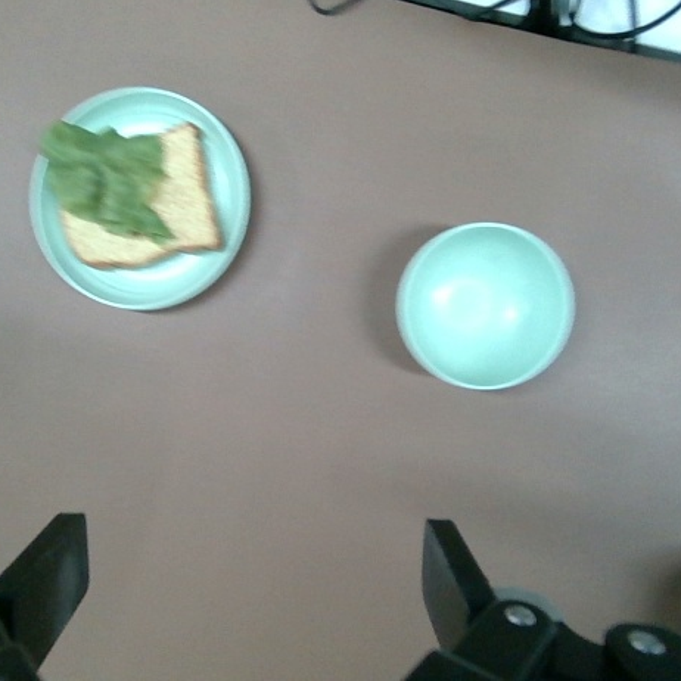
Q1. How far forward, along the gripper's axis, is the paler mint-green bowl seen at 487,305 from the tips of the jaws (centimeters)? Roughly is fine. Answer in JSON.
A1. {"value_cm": 35}

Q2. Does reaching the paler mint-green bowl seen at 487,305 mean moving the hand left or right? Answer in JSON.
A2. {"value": "right"}

